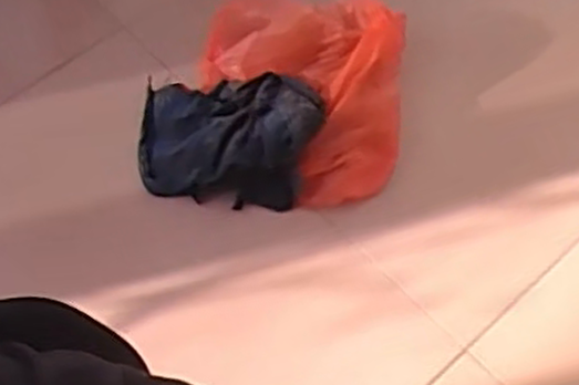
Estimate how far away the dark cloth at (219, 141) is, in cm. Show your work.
Edges: (140, 124), (324, 123)
True size ≈ 21.3 cm
Size in the image = √((324 - 140)² + (124 - 123)²) = 184 px
Focal length ≈ 890 px
Depth = focal length · true size / size in the image = 890 · 21.3 / 184 = 103.0 cm
